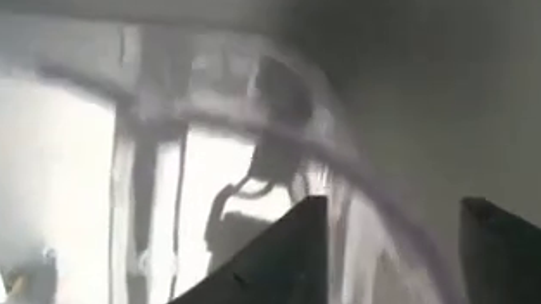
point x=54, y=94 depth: 0.164 m
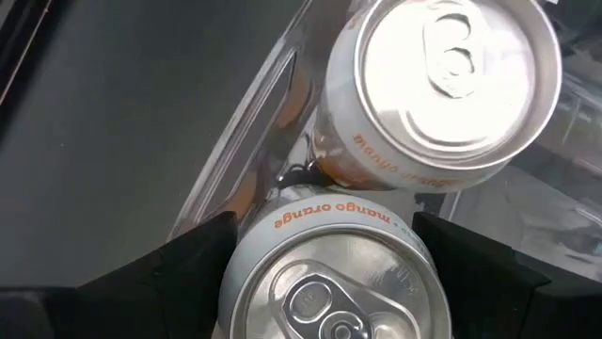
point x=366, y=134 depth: 0.085 m
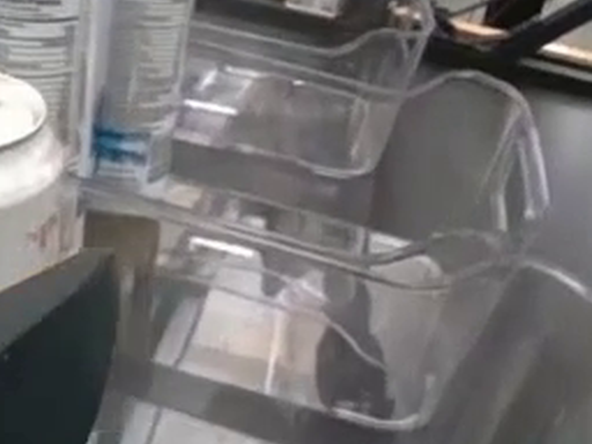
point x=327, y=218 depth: 0.416 m
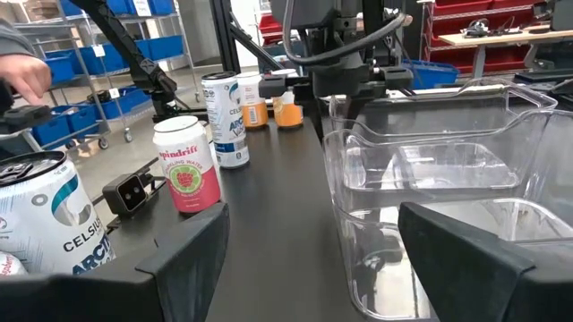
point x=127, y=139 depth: 3.288 m
